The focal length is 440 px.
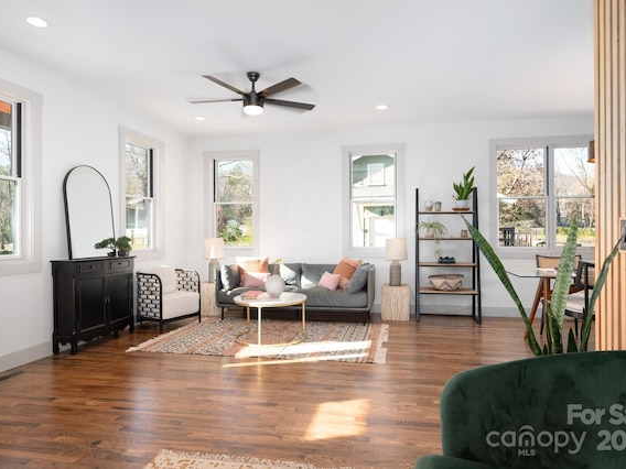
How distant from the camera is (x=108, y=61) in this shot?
4.15m

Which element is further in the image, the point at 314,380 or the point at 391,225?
the point at 391,225

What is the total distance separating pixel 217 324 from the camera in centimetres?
575

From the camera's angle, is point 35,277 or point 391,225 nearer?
point 35,277

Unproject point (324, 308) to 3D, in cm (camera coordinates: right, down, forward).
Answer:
(16, 99, 581)

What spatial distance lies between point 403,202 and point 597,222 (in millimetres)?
4508

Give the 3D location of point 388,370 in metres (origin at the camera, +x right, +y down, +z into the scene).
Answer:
(0.65, 1.17, 3.72)

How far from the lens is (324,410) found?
289cm

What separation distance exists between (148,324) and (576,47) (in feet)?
18.5

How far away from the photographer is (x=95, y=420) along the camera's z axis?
2.79 metres

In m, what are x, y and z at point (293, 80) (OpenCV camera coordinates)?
(-0.17, -1.35, 3.85)

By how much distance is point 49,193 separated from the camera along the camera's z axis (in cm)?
445

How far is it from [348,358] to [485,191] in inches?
137

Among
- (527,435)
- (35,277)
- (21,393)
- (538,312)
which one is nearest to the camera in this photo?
(527,435)

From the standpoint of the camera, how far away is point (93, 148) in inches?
199

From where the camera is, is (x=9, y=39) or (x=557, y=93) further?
(x=557, y=93)

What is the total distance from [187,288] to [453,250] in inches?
149

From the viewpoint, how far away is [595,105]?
1998 mm

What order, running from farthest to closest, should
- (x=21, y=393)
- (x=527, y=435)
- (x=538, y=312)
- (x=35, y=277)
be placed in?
(x=538, y=312), (x=35, y=277), (x=21, y=393), (x=527, y=435)

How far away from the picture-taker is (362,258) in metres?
6.59

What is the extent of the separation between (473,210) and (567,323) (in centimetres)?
189

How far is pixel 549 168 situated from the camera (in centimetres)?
606

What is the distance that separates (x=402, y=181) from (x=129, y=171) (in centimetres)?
382
